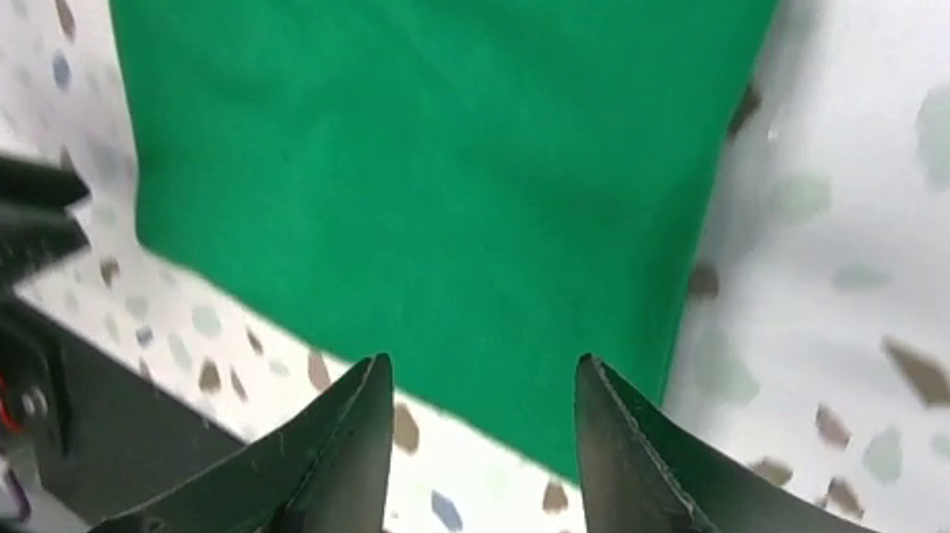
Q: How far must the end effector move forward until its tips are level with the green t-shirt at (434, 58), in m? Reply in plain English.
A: The approach depth from the fingertips to the green t-shirt at (434, 58) is about 0.090 meters.
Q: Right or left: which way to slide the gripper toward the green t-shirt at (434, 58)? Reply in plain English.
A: The lateral correction needed for the green t-shirt at (434, 58) is to the left.
